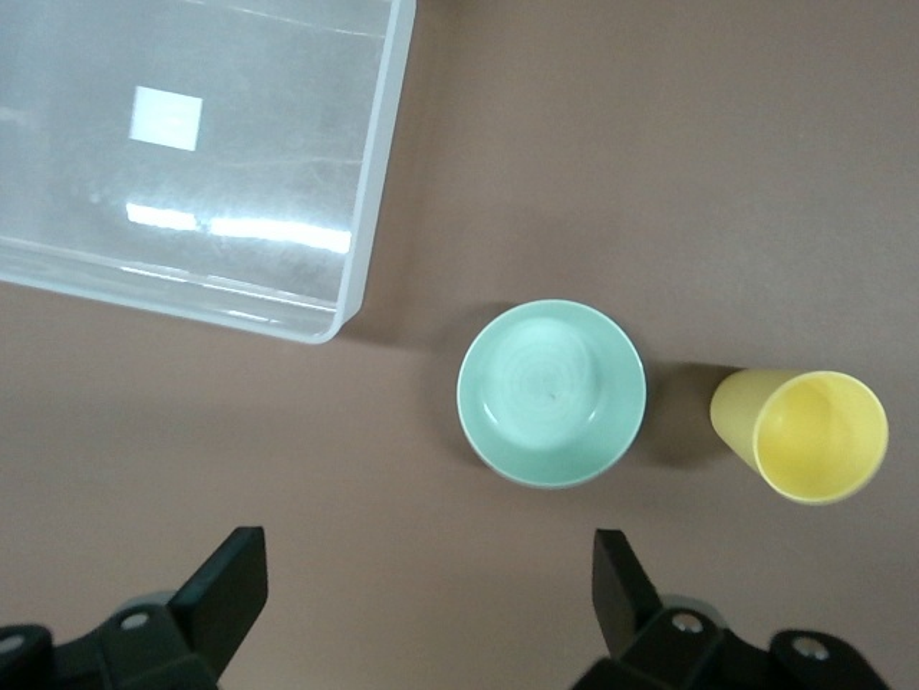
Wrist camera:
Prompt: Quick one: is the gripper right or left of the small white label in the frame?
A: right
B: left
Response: A

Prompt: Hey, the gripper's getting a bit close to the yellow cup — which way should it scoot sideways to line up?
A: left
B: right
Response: B

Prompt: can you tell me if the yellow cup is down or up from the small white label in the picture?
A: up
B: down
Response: B

